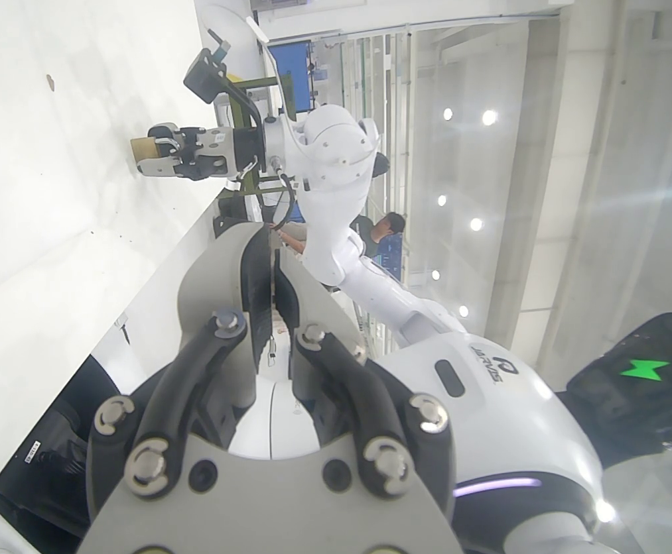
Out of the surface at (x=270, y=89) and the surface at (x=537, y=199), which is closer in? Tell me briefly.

Closer: the surface at (x=270, y=89)

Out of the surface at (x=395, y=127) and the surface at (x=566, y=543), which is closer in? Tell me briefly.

Closer: the surface at (x=566, y=543)

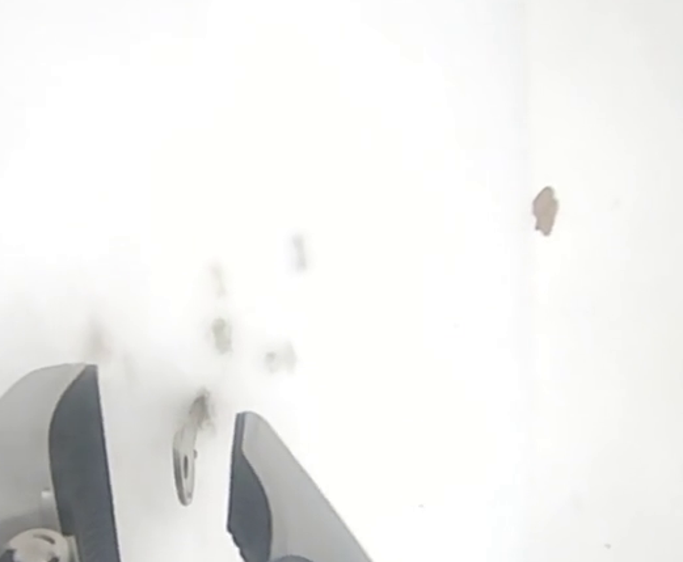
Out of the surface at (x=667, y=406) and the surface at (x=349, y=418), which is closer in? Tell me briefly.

Closer: the surface at (x=349, y=418)

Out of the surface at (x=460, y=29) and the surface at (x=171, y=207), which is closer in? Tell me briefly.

Closer: the surface at (x=171, y=207)

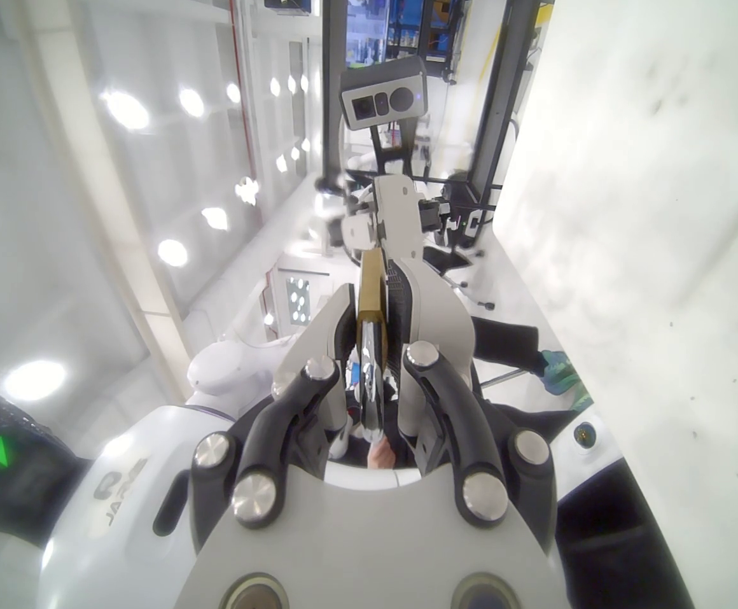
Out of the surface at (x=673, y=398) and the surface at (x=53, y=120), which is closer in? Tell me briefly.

Closer: the surface at (x=673, y=398)

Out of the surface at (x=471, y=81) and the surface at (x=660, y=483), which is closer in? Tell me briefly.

Closer: the surface at (x=660, y=483)

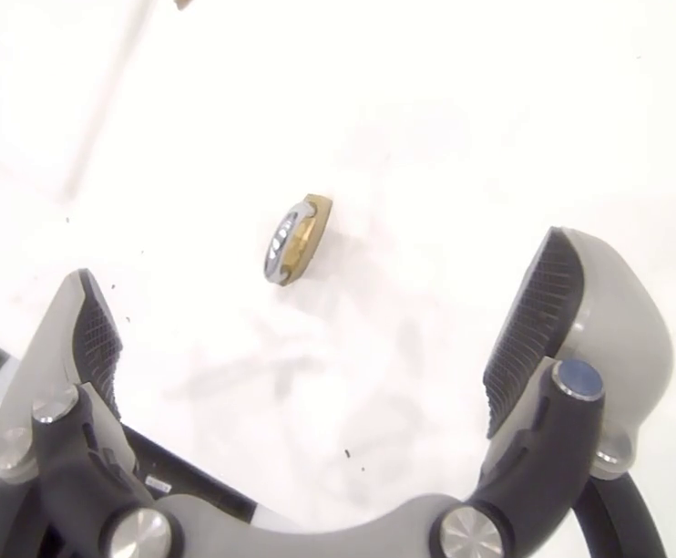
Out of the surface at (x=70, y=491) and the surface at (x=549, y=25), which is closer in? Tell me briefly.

Closer: the surface at (x=70, y=491)

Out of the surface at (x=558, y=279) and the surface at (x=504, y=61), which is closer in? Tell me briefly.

Closer: the surface at (x=558, y=279)

